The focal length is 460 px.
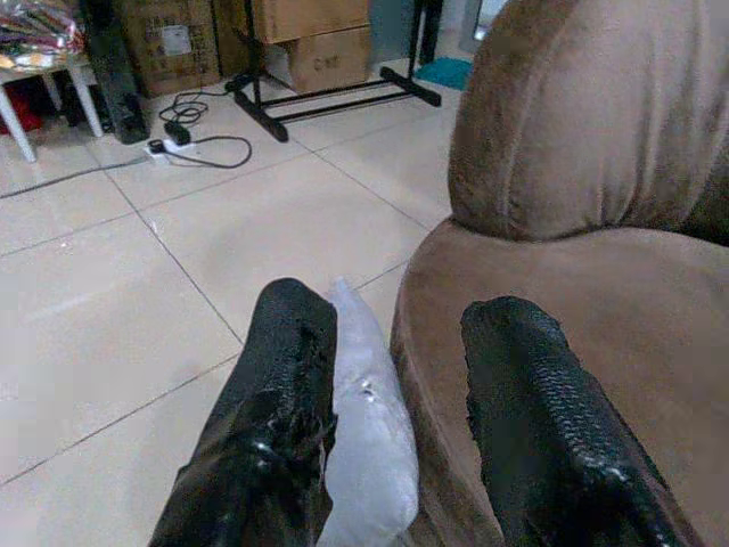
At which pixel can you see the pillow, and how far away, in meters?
(371, 433), 0.372 meters

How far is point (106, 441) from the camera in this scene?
737 mm

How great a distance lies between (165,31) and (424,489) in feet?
5.54

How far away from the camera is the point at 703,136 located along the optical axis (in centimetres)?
52.7

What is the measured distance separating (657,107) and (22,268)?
3.895 feet

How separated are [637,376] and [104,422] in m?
0.78

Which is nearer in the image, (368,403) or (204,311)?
(368,403)

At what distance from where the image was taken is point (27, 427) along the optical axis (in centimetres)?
74.7

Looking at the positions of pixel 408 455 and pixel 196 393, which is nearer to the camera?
pixel 408 455

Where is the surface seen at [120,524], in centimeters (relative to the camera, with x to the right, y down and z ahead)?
(-35.0, 36.1, 65.2)

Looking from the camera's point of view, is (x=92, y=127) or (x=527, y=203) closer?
(x=527, y=203)

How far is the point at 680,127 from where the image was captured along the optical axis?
0.52m

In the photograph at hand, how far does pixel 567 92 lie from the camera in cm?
46.0

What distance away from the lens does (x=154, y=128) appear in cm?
148.2

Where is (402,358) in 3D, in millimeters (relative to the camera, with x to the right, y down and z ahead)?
(36, 89, 465)

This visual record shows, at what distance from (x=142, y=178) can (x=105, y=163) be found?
14.9 cm

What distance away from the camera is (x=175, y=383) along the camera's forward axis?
2.684 feet

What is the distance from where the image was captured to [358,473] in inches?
13.81
